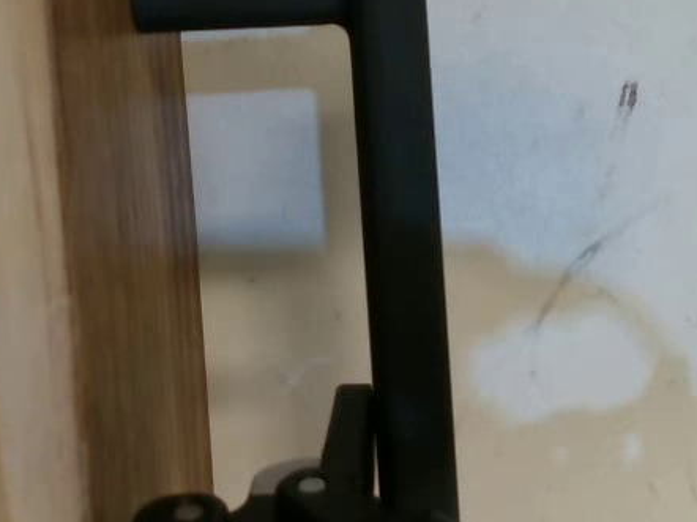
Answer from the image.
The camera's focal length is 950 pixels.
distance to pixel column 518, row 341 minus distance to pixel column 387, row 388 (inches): 3.2
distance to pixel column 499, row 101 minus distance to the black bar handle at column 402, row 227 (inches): 3.3
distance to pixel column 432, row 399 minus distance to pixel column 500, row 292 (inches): -3.2
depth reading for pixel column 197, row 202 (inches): 10.0
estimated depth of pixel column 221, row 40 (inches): 10.0
